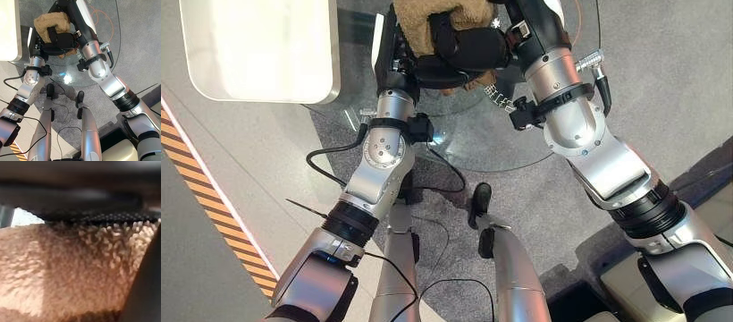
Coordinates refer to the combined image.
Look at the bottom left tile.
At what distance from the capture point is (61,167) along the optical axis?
0.188ft

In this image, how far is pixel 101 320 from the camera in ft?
0.247

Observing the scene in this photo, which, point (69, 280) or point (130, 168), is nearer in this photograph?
point (130, 168)

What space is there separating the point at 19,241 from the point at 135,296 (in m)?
0.051

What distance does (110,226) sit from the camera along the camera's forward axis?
79mm

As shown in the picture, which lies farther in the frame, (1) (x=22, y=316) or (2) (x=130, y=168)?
(1) (x=22, y=316)

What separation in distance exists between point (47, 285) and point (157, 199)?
49 mm

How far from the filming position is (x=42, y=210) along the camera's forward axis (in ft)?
0.246

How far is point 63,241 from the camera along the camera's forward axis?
3.26 inches

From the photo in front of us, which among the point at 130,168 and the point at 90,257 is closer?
the point at 130,168

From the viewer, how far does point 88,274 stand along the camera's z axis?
7.7 cm

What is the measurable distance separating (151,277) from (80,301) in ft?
0.094

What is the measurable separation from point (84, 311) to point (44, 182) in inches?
1.78

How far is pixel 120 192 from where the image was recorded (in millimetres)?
61

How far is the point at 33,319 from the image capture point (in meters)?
0.079

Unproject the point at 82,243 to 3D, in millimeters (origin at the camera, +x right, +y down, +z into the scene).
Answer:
(1, 1, 81)

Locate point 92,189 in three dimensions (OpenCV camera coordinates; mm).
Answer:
(4, -14, 62)
